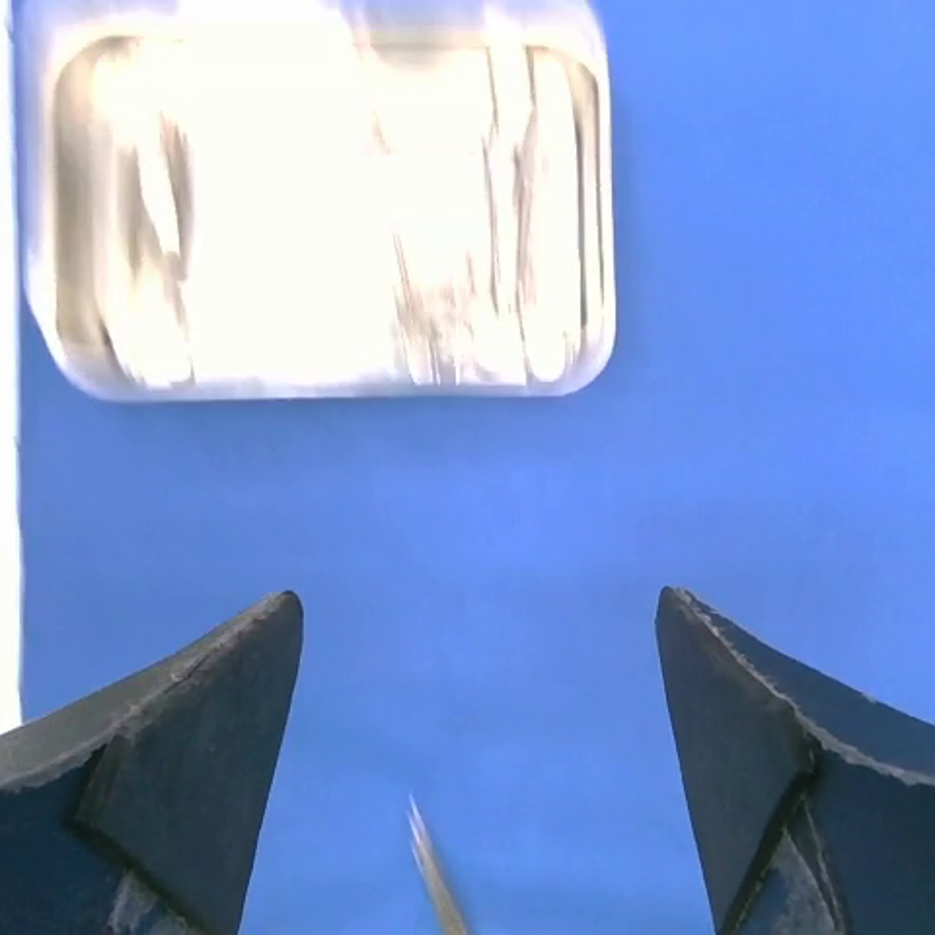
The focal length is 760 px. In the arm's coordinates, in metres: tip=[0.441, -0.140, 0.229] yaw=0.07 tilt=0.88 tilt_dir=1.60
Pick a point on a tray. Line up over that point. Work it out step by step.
Tray: at (314, 217)
Spot straight below the gripper: (474, 542)
Error right in the image ≈ -0.079 m
Error up in the image ≈ 0.158 m
Image right, in the arm's axes = (cos(yaw), sin(yaw)) = (cos(0.07), sin(0.07)) = (0.998, 0.070)
Image up, in the arm's axes = (-sin(yaw), cos(yaw)) = (-0.070, 0.998)
Move = error right * image right + error up * image up = -0.079 * (0.998, 0.070) + 0.158 * (-0.070, 0.998) = (-0.090, 0.152) m
New position = tip + move = (0.441, -0.140) + (-0.090, 0.152) = (0.351, 0.012) m
Distance to move = sqrt((-0.090)^2 + 0.152^2) = 0.177 m
Lined up to begin with (within 0.02 m)? 0.177 >= 0.02, so no
